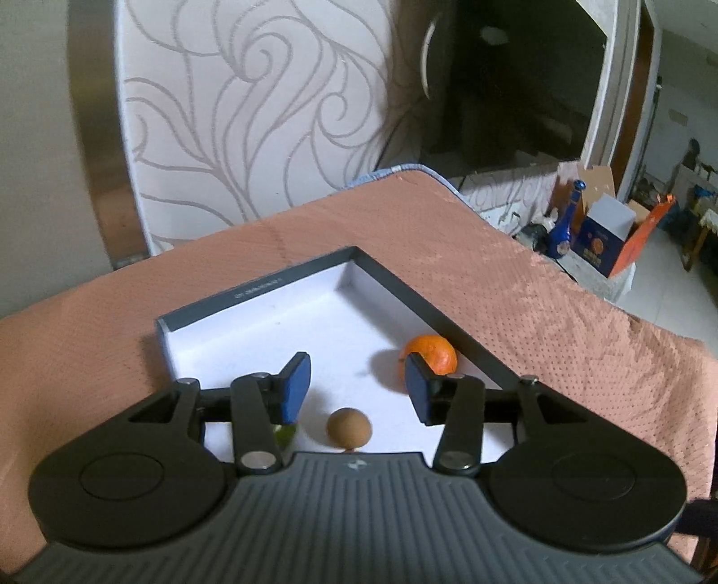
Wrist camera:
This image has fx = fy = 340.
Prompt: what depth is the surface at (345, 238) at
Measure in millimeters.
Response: 376

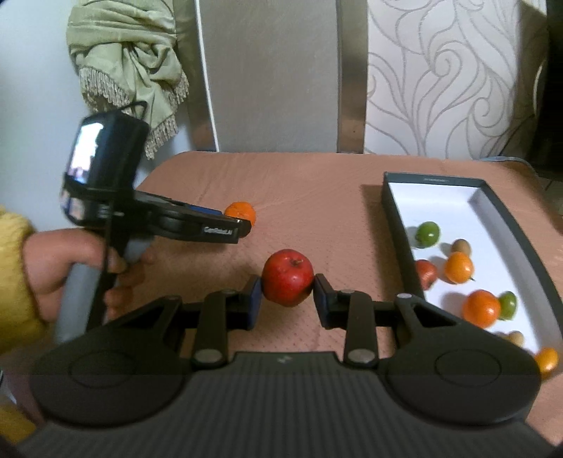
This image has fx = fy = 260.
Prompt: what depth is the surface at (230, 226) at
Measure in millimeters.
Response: 216

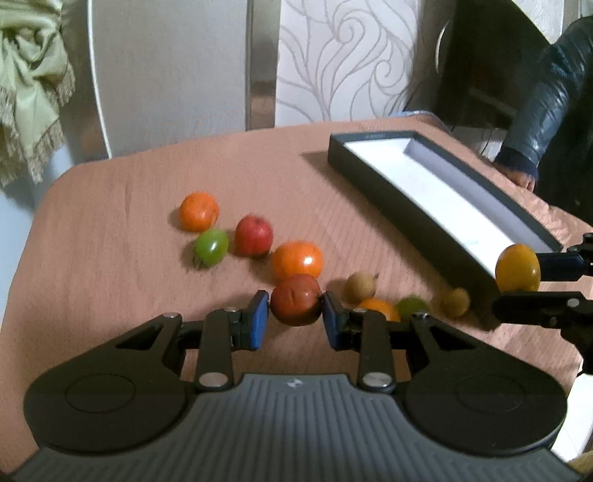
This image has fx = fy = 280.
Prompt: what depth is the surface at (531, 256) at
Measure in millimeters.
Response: 117

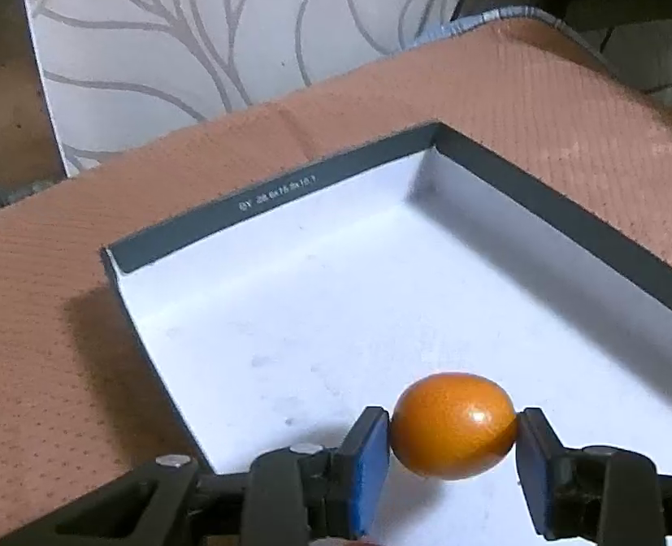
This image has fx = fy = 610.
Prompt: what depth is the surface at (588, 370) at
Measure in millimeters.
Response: 222

